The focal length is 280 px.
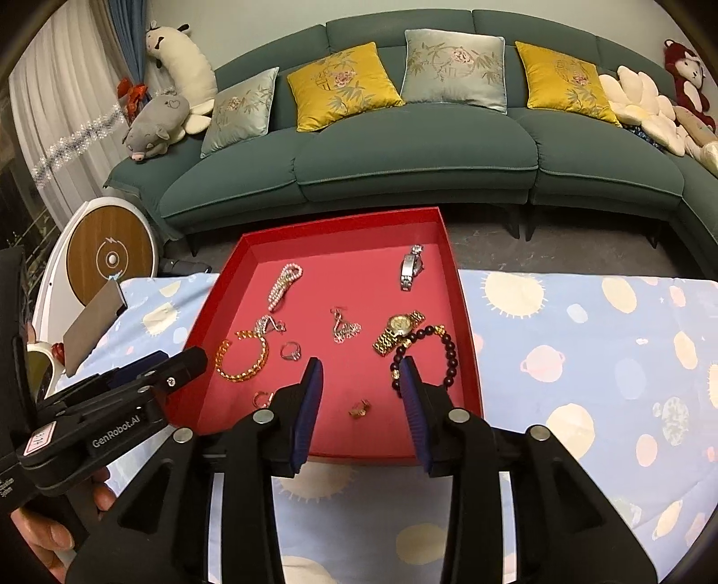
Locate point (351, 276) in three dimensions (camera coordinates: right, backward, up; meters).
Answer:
(-0.009, -0.302, 0.016)

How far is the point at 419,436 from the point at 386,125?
2.842 feet

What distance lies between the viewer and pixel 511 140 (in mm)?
583

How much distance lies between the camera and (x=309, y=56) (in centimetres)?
95.3

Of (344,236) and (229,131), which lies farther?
(229,131)

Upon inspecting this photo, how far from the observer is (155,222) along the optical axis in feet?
3.252

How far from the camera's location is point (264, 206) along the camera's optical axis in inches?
33.42

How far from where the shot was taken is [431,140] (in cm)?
64.3

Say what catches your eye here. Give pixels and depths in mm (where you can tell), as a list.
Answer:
- dark round-bead bracelet (426, 359)
- gold stud (359, 408): 200 mm
- gold link watch (398, 331): 226 mm
- silver watch (409, 266): 273 mm

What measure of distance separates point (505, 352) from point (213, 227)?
3.724 ft

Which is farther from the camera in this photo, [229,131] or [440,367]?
[229,131]

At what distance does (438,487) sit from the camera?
14.6cm

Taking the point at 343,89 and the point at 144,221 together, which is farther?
the point at 144,221

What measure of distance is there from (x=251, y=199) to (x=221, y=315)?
67.4cm

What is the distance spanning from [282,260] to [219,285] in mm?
97

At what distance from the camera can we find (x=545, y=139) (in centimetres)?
55.6

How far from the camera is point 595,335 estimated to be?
18.4 cm

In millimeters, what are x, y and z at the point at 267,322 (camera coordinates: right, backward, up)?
(-97, -277, -33)
